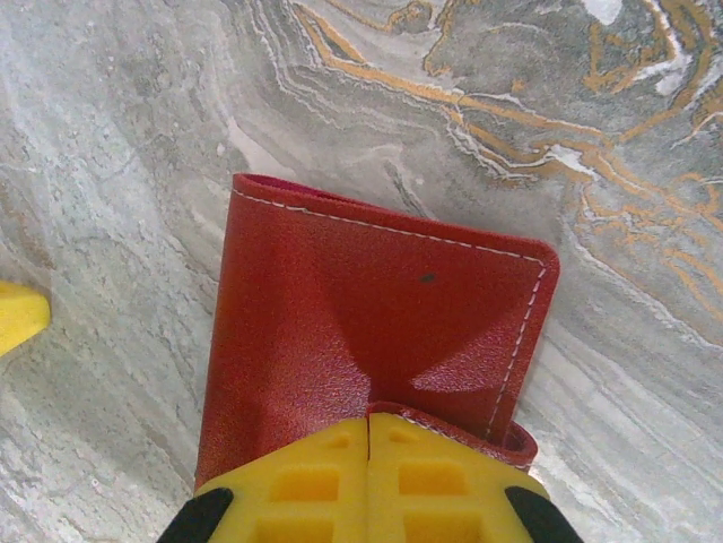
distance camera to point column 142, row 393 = 14.0cm
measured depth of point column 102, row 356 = 14.2cm
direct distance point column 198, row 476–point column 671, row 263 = 13.2cm
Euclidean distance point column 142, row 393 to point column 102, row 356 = 1.8cm
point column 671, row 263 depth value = 9.1cm
